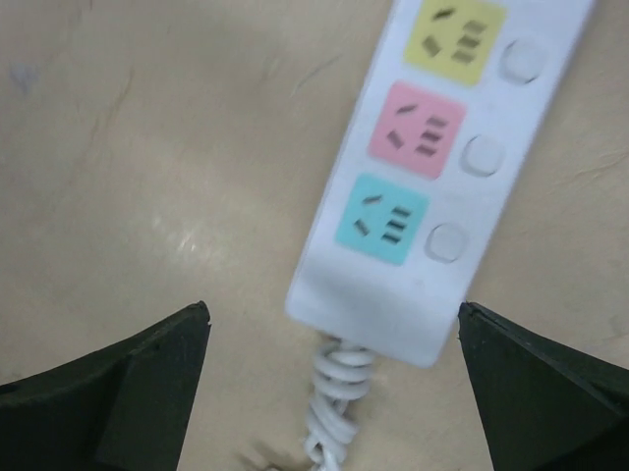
How far must you still advance to be level with the long white power strip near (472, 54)?
(A) 2.1 centimetres
(B) 9.7 centimetres
(C) 21.1 centimetres
(D) 4.5 centimetres
(B) 9.7 centimetres
How far must the arm move sideways so the gripper is aligned with the long white power strip?
(A) left: 5.8 centimetres
(B) right: 5.8 centimetres
(B) right: 5.8 centimetres
